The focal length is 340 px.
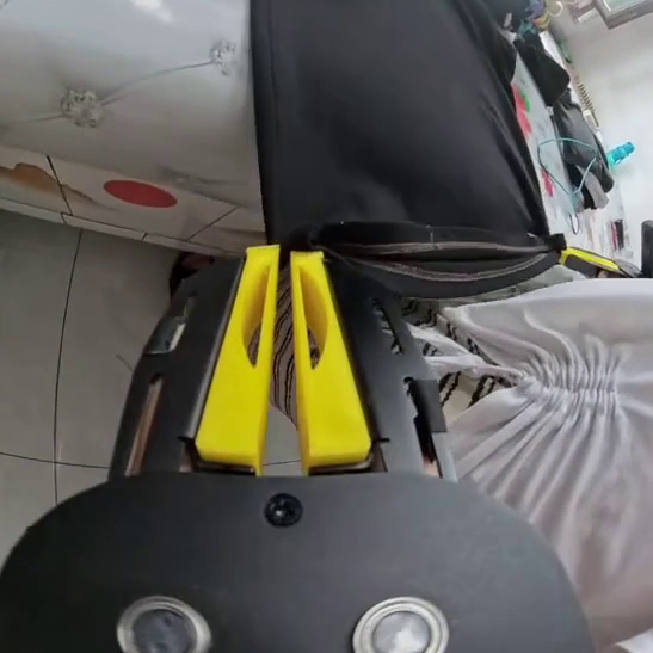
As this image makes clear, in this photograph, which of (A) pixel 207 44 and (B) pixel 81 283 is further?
(B) pixel 81 283

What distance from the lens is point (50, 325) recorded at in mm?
802

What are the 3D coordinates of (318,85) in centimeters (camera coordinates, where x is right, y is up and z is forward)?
(-0.3, 21.1, 24.6)

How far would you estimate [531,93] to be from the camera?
689mm

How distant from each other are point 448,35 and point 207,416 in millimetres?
638

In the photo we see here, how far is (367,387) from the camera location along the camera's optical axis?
0.080m

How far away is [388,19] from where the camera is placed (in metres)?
0.305

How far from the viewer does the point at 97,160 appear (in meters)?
0.269

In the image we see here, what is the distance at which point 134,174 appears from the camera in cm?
31.1

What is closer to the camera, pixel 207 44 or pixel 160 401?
pixel 160 401

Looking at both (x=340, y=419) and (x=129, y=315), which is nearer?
(x=340, y=419)

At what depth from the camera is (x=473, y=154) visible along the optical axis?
0.386 m

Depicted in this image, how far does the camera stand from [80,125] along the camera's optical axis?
206 millimetres

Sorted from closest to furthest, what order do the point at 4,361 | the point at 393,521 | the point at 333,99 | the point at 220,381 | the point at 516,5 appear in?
the point at 393,521, the point at 220,381, the point at 333,99, the point at 516,5, the point at 4,361

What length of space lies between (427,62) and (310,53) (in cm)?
21.3

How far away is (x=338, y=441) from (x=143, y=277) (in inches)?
42.80

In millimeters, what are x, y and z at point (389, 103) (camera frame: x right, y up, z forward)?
(72, 226, 293)

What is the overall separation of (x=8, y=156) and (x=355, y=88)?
0.405 metres

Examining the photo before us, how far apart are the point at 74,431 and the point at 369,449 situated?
45.16 inches

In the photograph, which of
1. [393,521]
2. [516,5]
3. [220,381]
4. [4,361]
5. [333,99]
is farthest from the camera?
[4,361]

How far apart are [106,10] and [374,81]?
10.34 inches

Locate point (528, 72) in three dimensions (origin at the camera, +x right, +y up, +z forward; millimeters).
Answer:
(650, 719, 723)

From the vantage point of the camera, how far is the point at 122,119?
21.1 centimetres
